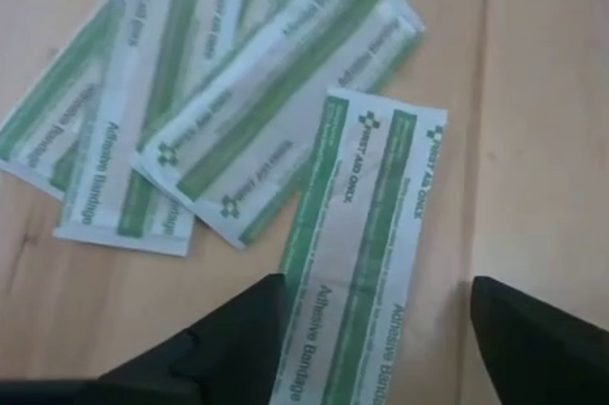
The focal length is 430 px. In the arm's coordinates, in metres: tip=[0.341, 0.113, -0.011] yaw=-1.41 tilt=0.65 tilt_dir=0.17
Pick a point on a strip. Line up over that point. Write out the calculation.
Strip: pixel (357, 256)
Spot straight below the gripper: (380, 292)
Offset right in the picture: about -0.005 m
Offset up in the picture: about 0.010 m
Picture right, in the arm's axes = (cos(yaw), sin(yaw)) = (cos(-1.41), sin(-1.41)) = (0.160, -0.987)
Picture up, in the arm's axes = (-sin(yaw), cos(yaw)) = (0.987, 0.160)
Move = offset right * picture right + offset up * picture up = -0.005 * (0.160, -0.987) + 0.010 * (0.987, 0.160) = (0.009, 0.007) m
New position = tip + move = (0.341, 0.113) + (0.009, 0.007) = (0.350, 0.120) m
Length of the move = sqrt(0.009^2 + 0.007^2) = 0.011 m
Lined up before moving (within 0.02 m)? 0.011 < 0.02, so yes
